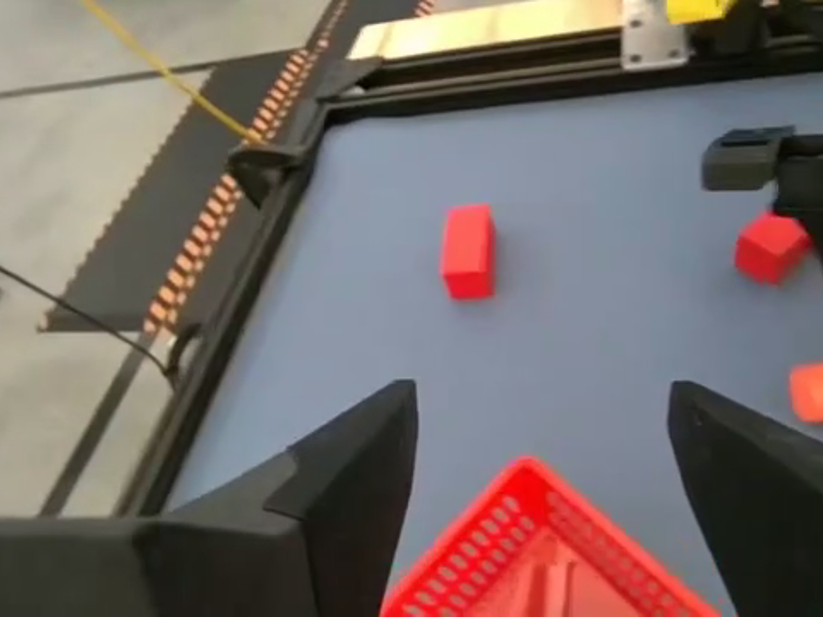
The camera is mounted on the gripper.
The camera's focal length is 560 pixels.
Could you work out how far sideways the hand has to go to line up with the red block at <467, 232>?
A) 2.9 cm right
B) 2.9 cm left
B) 2.9 cm left
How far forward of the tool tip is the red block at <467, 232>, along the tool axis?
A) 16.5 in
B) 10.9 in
B) 10.9 in
